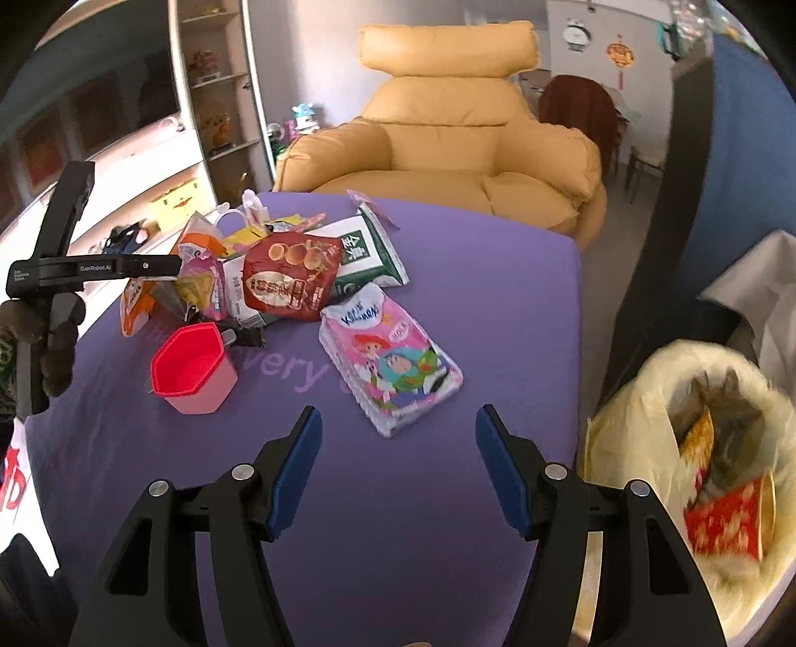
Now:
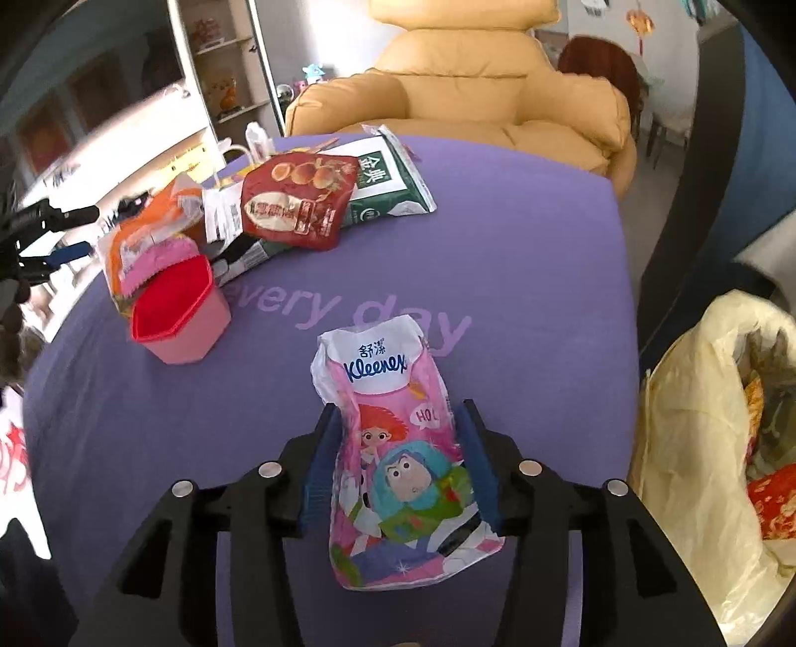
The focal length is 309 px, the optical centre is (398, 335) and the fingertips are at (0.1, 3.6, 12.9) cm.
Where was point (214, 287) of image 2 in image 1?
[225, 353]
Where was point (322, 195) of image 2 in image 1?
[311, 275]
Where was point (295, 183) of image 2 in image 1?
[289, 263]
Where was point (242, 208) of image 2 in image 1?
[244, 282]
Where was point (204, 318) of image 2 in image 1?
[216, 378]
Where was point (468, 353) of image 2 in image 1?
[437, 411]
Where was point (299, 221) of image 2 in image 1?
[293, 297]
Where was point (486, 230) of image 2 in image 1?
[451, 301]
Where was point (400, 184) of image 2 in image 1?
[377, 261]
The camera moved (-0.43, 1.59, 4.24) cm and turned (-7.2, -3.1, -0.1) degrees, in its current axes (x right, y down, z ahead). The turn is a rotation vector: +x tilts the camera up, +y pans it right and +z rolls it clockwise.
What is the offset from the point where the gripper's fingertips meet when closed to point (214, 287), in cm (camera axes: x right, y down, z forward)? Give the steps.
In image 1: (225, 353)
Lens distortion: too large to triangulate
Estimated depth ≈ 15.3 cm
Right of the camera ≈ -10.6 cm
Down from the camera ≈ -2.7 cm
From the fingertips = (right, down, depth) − fingertips = (-10.6, -2.7, 15.3) − (0.1, 3.6, 12.9) = (-10.7, -6.3, 2.4) cm
Is that point where the fingertips would close? no
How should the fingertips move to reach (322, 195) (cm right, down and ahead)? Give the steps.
In image 1: (311, 275)
Lens distortion: too large to triangulate
Estimated depth ≈ 18.3 cm
Right of the camera ≈ -5.0 cm
Down from the camera ≈ -9.1 cm
From the fingertips = (right, down, depth) − fingertips = (-5.0, -9.1, 18.3) − (0.1, 3.6, 12.9) = (-5.1, -12.7, 5.4) cm
Is that point where the fingertips would close? no
